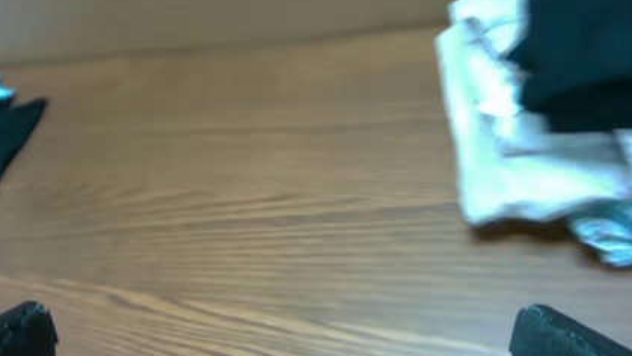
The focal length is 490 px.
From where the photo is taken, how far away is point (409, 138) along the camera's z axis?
0.488 metres

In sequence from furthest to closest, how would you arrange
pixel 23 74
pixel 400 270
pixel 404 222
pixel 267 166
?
1. pixel 23 74
2. pixel 267 166
3. pixel 404 222
4. pixel 400 270

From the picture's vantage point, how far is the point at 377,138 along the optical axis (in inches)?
19.64

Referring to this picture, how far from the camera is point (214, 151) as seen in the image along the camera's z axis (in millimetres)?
552

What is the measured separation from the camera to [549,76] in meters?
0.325

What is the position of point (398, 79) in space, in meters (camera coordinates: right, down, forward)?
(0.091, -0.110, 0.546)

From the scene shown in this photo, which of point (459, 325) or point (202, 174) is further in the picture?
point (202, 174)

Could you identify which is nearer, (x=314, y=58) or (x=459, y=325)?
(x=459, y=325)

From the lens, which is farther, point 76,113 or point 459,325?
point 76,113

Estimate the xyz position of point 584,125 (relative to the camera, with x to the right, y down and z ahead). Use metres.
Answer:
(0.174, -0.034, 0.329)

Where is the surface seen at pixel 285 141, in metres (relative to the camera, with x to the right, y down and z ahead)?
(-0.034, -0.041, 0.532)

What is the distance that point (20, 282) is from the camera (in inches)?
19.77

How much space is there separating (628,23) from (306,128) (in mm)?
307

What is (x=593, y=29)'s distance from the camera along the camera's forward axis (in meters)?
0.318

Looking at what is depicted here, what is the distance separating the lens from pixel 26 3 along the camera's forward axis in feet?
2.265

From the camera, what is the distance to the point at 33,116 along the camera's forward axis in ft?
2.263

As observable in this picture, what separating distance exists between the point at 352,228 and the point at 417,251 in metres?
0.061

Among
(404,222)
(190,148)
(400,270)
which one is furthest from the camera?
(190,148)

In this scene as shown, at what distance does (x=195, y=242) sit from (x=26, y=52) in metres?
0.569

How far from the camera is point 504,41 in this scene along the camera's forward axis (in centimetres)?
42.5

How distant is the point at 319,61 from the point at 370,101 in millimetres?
108

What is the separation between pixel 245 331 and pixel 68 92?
52.2 centimetres

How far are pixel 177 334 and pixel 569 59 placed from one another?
36.4 cm
